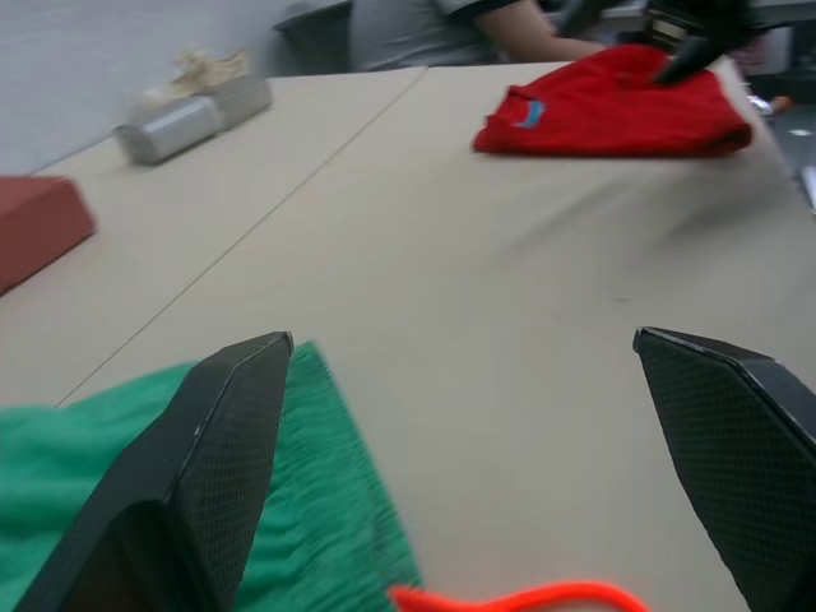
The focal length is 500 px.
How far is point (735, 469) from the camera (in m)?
0.072
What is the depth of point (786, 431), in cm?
6.3
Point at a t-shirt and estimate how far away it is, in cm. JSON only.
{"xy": [395, 32], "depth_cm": 97.2}
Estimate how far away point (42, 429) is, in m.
0.224
